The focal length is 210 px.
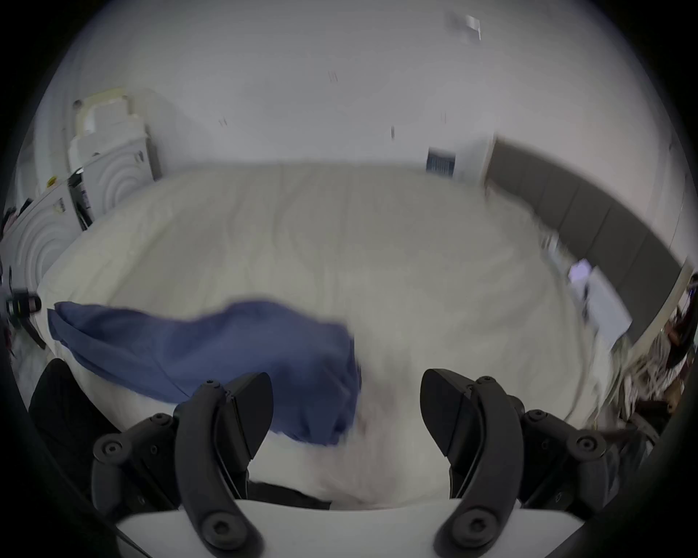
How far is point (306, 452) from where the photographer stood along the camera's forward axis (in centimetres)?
16.5

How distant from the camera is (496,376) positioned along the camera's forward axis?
0.799ft

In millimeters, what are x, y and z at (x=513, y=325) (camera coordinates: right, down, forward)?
(331, 92, 325)

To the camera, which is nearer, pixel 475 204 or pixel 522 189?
pixel 522 189

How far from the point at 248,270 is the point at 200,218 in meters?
0.32

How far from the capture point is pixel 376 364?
0.836 feet

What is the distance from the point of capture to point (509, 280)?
0.43m

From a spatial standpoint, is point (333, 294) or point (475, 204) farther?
point (475, 204)

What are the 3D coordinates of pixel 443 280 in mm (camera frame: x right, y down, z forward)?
(199, 1, 409)

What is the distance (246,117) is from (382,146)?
807mm

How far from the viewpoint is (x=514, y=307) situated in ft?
1.19

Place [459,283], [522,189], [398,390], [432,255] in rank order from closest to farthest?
1. [398,390]
2. [459,283]
3. [432,255]
4. [522,189]

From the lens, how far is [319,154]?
102.1 cm

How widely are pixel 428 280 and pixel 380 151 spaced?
3.083 ft

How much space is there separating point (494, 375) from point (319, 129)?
4.089 ft

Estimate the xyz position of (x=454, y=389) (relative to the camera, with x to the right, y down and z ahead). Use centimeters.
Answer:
(4.8, 5.1, 7.9)

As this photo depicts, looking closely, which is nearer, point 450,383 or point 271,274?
point 450,383

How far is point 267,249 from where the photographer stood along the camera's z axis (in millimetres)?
408

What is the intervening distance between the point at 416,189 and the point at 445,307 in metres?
0.79

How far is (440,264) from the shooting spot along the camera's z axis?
45.1 centimetres

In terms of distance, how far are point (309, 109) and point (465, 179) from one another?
1.01 metres

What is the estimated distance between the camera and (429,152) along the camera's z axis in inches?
38.99

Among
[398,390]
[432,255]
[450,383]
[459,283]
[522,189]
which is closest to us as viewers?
[450,383]
